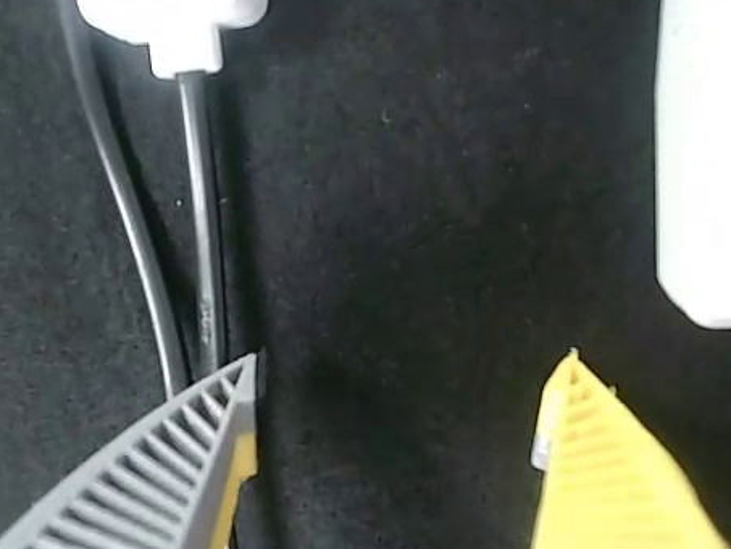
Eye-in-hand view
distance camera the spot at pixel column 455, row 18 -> Roughly 118 millimetres
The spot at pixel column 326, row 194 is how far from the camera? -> Roughly 125 millimetres
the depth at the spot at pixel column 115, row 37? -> Roughly 128 millimetres
